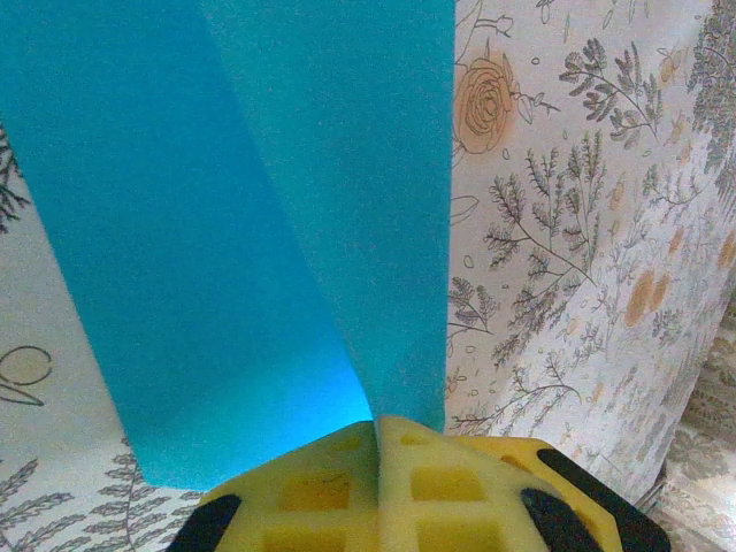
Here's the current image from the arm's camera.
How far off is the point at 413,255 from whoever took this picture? 13.1 cm.
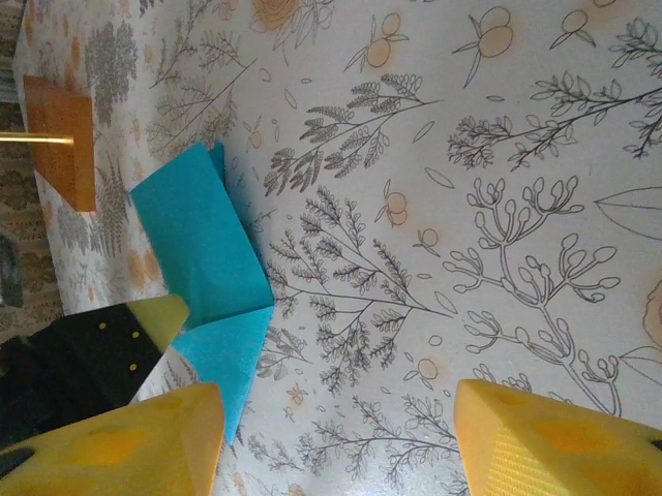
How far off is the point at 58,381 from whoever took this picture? 20.4 cm.
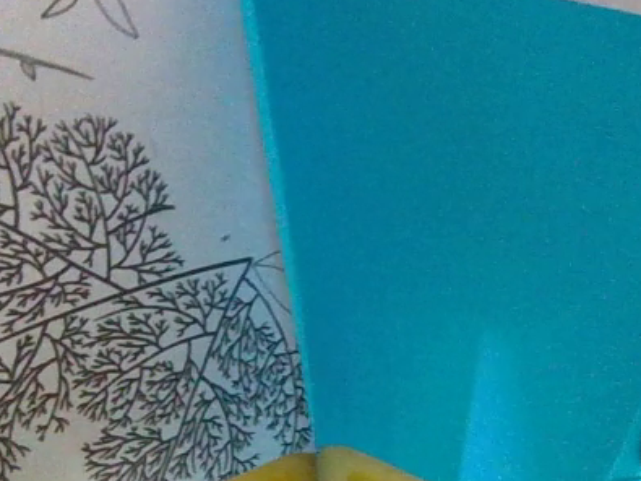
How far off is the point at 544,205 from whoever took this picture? 13.5 cm.
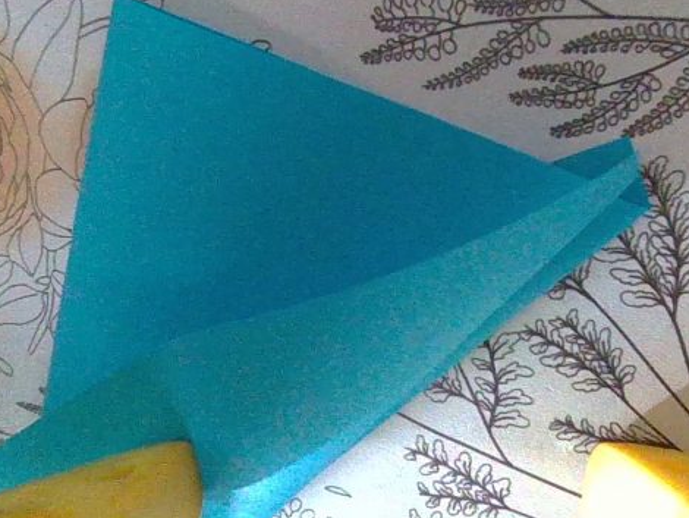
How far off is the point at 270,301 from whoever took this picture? 9.5 cm.
